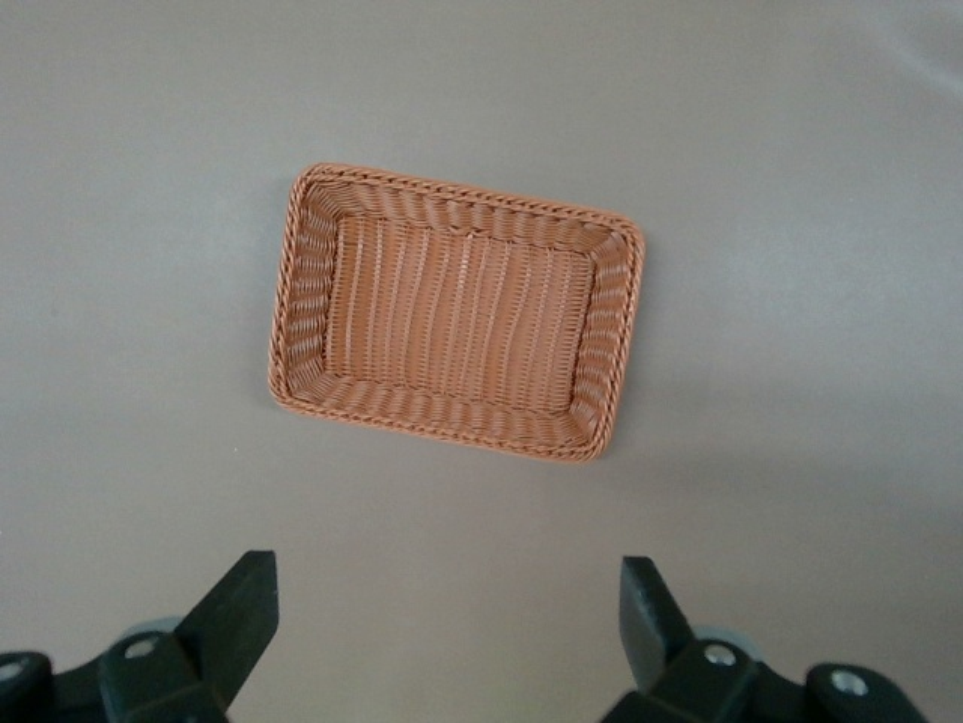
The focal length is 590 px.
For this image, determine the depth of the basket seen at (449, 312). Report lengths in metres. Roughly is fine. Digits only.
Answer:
0.62
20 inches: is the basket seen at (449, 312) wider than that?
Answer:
no
